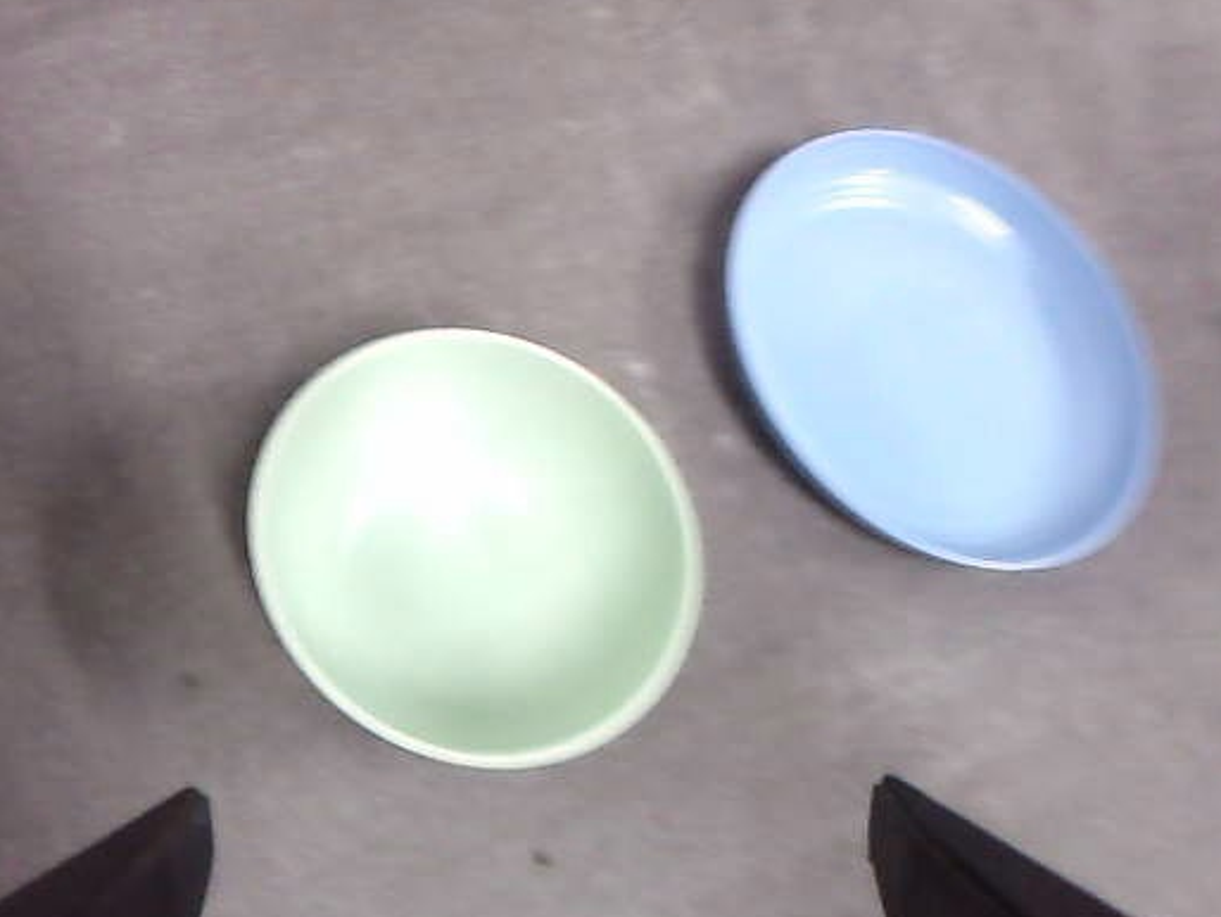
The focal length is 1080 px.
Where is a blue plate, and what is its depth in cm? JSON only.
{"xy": [941, 350], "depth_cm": 46.8}
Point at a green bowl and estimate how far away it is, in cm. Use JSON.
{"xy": [476, 547], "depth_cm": 36.4}
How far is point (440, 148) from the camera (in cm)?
42.6
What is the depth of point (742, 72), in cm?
49.1
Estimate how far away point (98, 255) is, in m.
0.368
